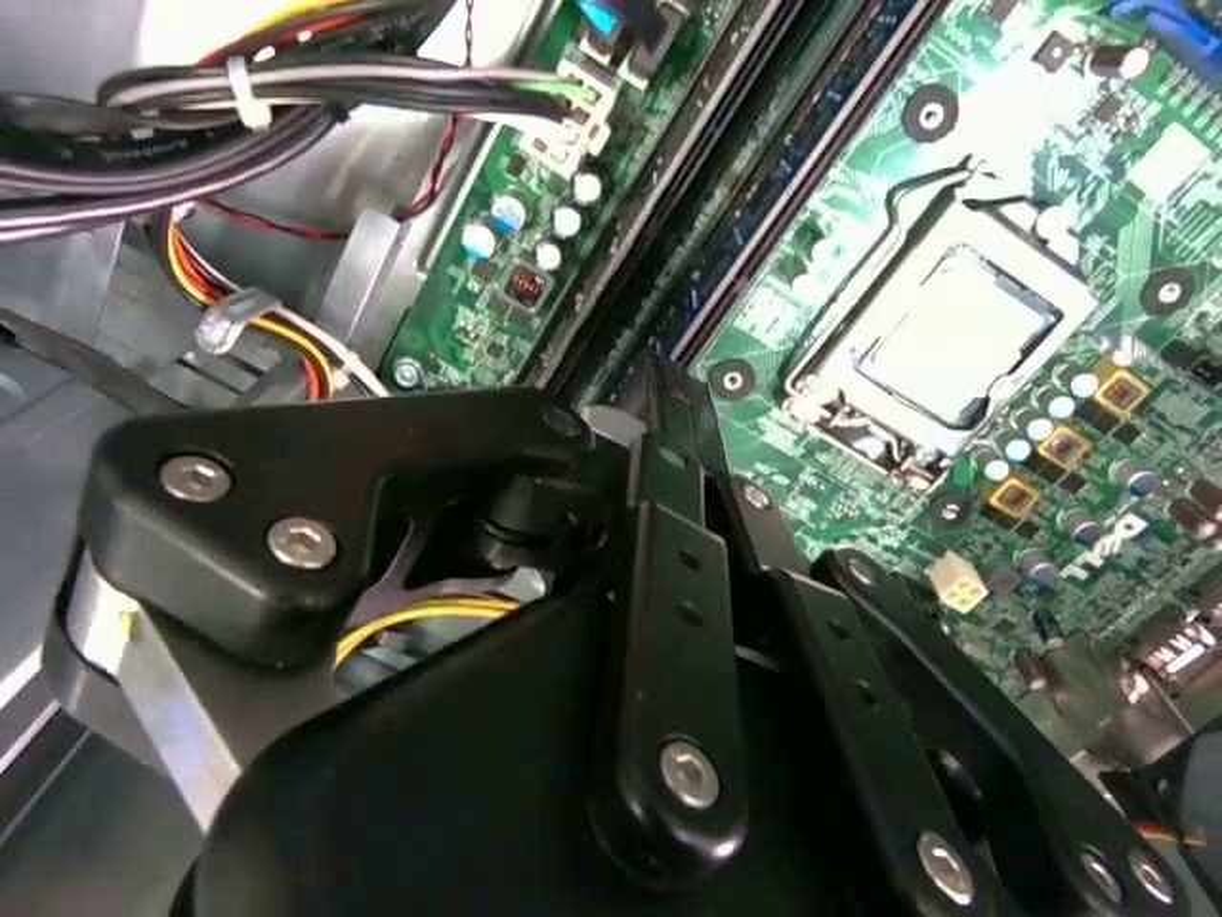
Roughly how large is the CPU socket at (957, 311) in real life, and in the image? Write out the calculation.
True size ≈ 7.2 cm
Endpoints: (872, 462), (1020, 202)
Size in the image = √((1020 - 872)² + (462 - 202)²) = 299 px
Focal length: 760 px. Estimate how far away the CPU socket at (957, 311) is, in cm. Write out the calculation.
Distance from the camera = focal length · true size / size in the image = 760 · 7.2 / 299 = 18.3 cm
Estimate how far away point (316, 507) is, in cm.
7.9
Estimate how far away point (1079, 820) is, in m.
0.086
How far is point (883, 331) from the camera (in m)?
0.184
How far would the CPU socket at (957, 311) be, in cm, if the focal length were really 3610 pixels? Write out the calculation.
Distance from the camera = focal length · true size / size in the image = 3610 · 7.2 / 299 = 86.9 cm
